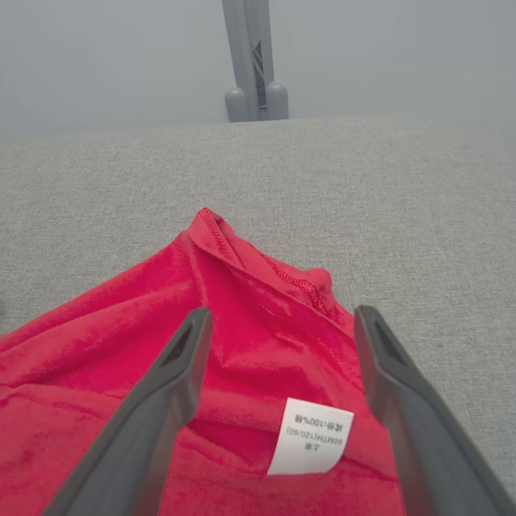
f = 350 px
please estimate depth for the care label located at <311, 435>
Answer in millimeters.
approx. 135mm

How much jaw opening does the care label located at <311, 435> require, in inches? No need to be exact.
approx. 1in

